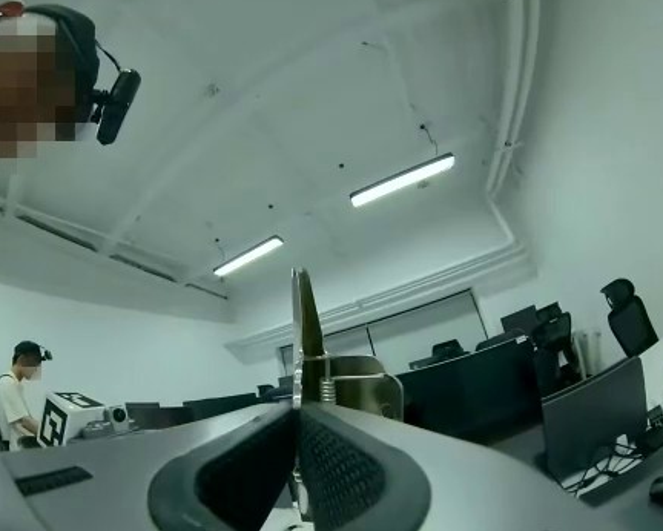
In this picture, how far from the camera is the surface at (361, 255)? The distance between the lens and the surface at (361, 255) is 12.7 feet.
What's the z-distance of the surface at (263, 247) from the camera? The depth of the surface at (263, 247) is 9.2 feet.
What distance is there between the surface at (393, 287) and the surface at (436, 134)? Between the surface at (393, 287) and the surface at (436, 134), the distance is 6.7 feet.
